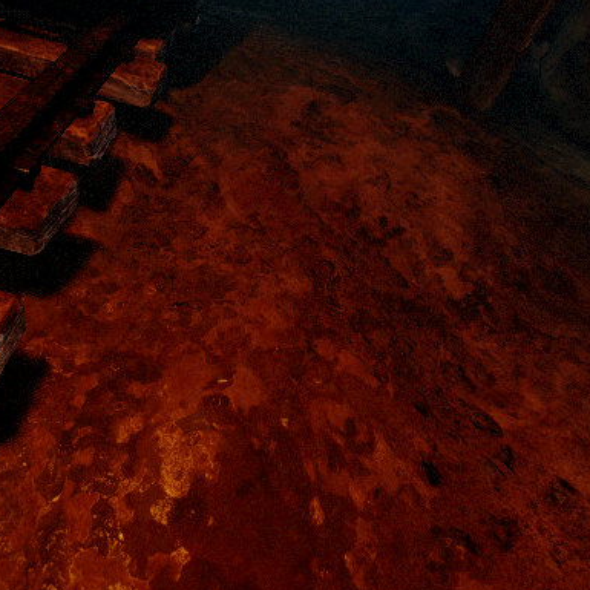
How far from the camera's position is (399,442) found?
1.27 m

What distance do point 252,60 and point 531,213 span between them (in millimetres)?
1569

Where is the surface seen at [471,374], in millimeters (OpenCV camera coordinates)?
(511, 223, 1603)

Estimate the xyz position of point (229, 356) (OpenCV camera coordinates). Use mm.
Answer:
(-170, 146, 1238)

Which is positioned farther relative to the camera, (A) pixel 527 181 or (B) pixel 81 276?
(A) pixel 527 181

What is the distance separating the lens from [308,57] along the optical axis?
2720 millimetres

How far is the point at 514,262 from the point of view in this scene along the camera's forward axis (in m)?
2.04

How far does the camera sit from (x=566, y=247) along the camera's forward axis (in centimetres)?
223

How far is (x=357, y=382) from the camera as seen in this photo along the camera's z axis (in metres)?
1.33

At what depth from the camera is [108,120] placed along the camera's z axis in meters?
1.41

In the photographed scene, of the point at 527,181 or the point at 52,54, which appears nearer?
the point at 52,54

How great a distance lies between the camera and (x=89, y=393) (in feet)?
3.64

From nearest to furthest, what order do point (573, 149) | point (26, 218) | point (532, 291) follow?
point (26, 218), point (532, 291), point (573, 149)

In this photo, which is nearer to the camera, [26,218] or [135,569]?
[135,569]

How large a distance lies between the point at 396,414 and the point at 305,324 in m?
0.32

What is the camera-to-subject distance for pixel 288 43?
114 inches

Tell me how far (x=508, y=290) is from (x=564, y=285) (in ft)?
0.83

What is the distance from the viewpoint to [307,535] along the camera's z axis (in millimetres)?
1009

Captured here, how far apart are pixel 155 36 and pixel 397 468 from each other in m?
1.81

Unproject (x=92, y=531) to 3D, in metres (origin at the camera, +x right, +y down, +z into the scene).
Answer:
(-0.36, 0.41, 0.89)

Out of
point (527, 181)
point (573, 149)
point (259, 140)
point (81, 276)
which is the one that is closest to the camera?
point (81, 276)

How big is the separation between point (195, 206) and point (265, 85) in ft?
3.27

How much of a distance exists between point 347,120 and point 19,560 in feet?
6.66
